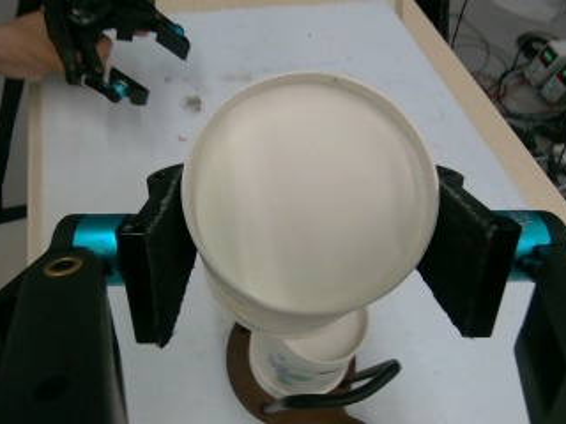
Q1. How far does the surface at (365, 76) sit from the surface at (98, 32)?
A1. 323 millimetres

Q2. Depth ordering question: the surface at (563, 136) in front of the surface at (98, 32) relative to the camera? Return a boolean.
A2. false

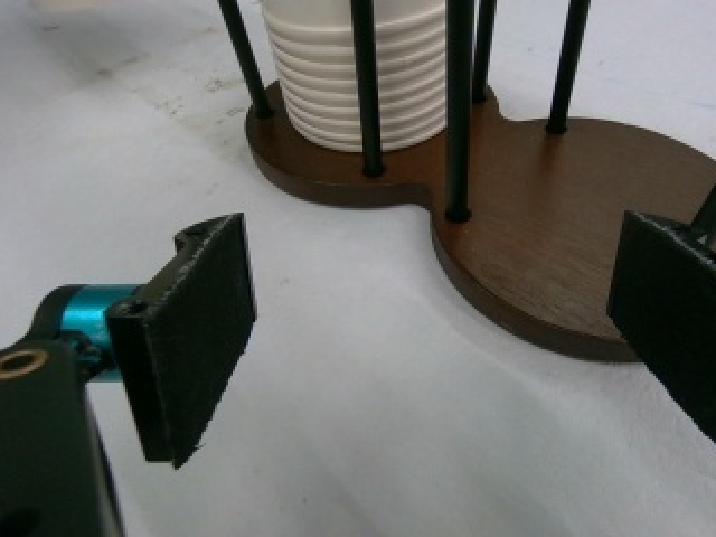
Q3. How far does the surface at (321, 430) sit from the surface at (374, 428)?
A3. 14 millimetres

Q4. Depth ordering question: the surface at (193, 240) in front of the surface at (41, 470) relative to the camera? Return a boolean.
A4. false

